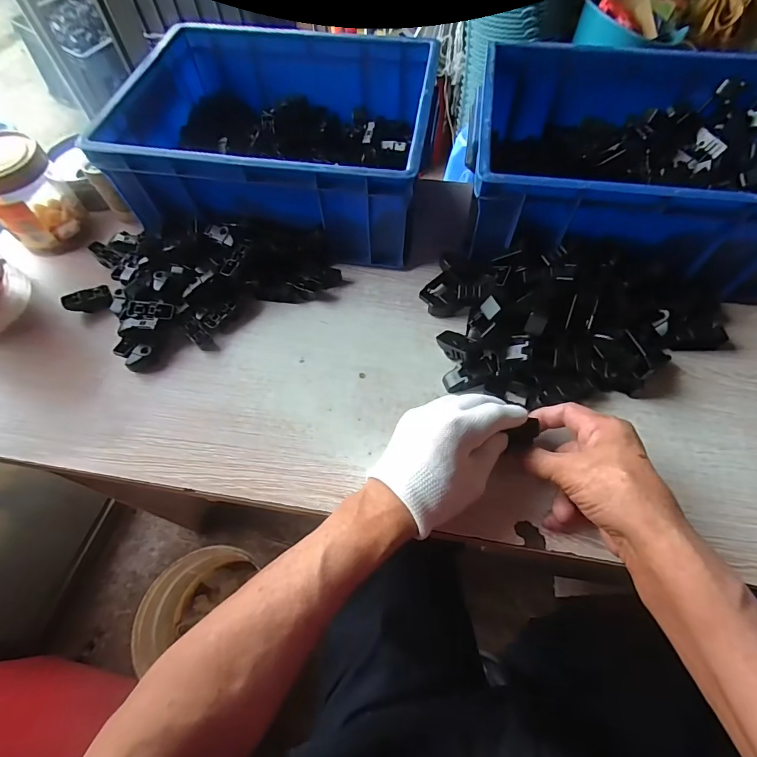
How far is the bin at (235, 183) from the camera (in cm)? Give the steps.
Opposite edges: (81, 145), (424, 145)
True size ≈ 41.9 cm
Size in pixels = 424 - 81 = 343 px
Focal length ≈ 410 px
Depth = focal length × true size / size in pixels = 410 × 41.9 / 343 = 50.1 cm
